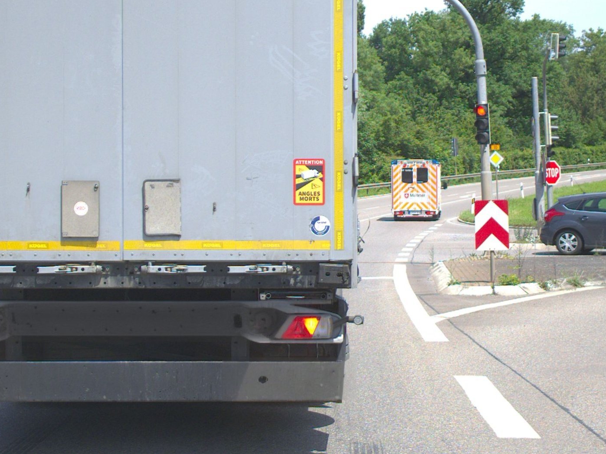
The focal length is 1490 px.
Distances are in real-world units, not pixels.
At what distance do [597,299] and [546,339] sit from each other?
5669 mm

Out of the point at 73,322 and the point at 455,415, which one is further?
the point at 455,415

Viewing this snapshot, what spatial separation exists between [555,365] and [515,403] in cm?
263

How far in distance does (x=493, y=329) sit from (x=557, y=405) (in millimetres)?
6082

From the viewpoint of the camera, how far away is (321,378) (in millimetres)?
8102

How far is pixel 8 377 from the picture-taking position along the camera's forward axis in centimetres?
827

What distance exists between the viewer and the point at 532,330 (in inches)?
652

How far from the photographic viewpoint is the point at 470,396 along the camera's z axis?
1124 cm

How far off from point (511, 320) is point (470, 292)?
13.1 ft

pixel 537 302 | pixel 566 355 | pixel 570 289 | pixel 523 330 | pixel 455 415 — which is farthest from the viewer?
pixel 570 289

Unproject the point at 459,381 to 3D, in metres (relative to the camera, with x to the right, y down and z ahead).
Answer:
(1.26, 1.24, 12.02)

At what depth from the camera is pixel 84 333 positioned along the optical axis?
822 cm

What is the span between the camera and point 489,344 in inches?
597

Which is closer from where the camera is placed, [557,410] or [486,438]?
[486,438]

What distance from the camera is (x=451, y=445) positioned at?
29.1 ft

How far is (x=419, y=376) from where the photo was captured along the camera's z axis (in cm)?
1243

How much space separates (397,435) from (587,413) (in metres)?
1.68

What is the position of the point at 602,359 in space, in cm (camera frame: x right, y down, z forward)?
(275, 121, 1369)

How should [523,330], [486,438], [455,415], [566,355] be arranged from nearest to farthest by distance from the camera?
[486,438], [455,415], [566,355], [523,330]

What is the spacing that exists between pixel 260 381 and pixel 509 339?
26.0ft

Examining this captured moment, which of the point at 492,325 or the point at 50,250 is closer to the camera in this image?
the point at 50,250

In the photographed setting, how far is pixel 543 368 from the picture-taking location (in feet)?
42.9

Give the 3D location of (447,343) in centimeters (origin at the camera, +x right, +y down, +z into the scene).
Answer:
(147, 118, 1525)
